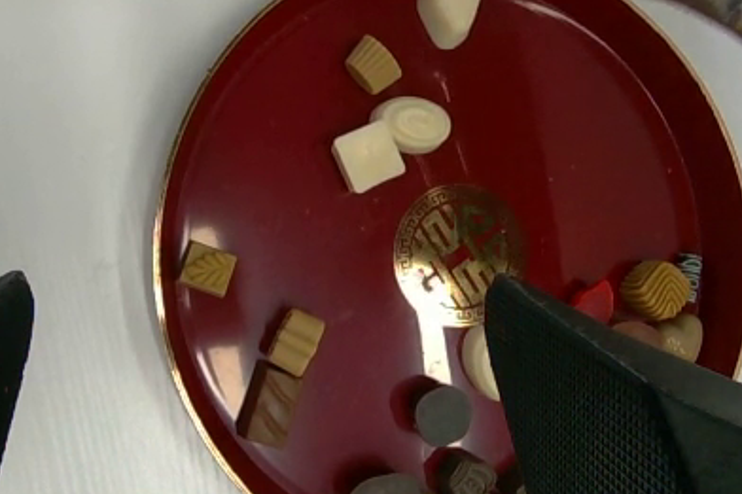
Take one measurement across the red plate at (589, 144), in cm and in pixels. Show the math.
Physical size: about 29.6 cm
Edges: (226, 469), (656, 32)
Size in pixels = sqrt((656 - 226)^2 + (469 - 32)^2) = 613 px
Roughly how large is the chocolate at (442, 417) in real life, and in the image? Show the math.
Physical size: about 2.7 cm
Edges: (442, 387), (442, 445)
Size in pixels = 445 - 387 = 58 px
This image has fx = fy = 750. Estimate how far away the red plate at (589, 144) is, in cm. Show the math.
Distance from the camera = focal length * physical size / size in pixels = 750 * 29.6 / 613 = 36.2 cm
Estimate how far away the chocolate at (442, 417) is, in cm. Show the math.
Distance from the camera = focal length * physical size / size in pixels = 750 * 2.7 / 58 = 34.9 cm
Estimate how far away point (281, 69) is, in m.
0.350
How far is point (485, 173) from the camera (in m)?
0.369
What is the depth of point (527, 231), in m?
0.372
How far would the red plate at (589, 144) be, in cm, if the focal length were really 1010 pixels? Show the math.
Distance from the camera = focal length * physical size / size in pixels = 1010 * 29.6 / 613 = 48.8 cm
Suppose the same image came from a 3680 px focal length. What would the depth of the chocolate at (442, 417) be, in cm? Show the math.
Distance from the camera = focal length * physical size / size in pixels = 3680 * 2.7 / 58 = 171.3 cm
